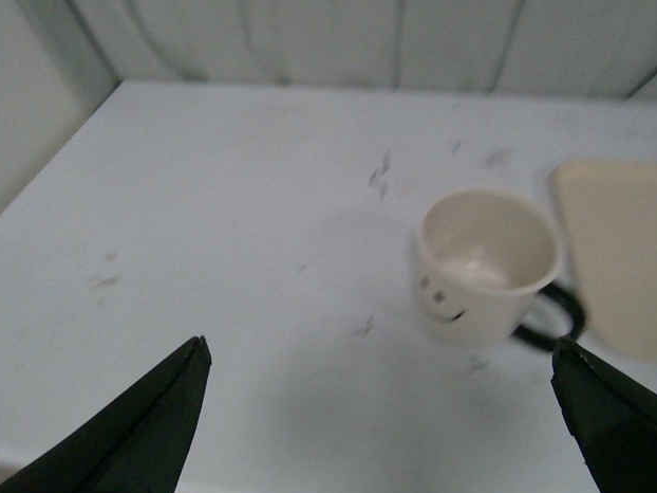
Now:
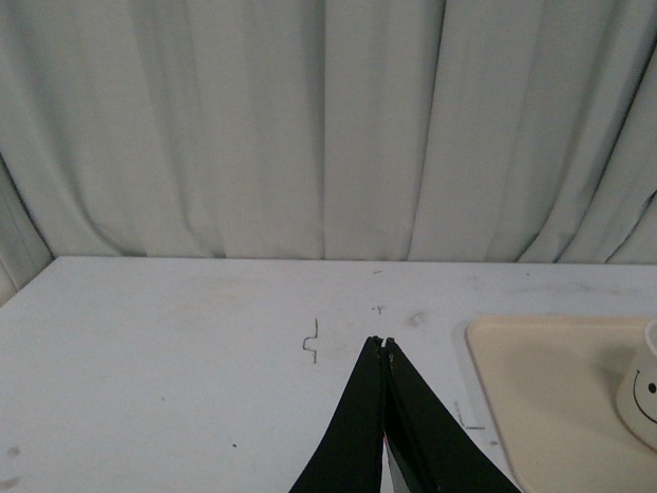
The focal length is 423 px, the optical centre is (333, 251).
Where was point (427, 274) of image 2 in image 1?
[514, 110]
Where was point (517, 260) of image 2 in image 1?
[630, 96]
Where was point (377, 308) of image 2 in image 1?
[453, 145]
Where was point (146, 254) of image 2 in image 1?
[209, 78]
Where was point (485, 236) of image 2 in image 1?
[595, 64]
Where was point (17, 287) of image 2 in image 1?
[89, 110]
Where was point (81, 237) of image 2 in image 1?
[143, 58]
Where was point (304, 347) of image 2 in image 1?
[372, 182]
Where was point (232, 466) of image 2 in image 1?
[300, 285]
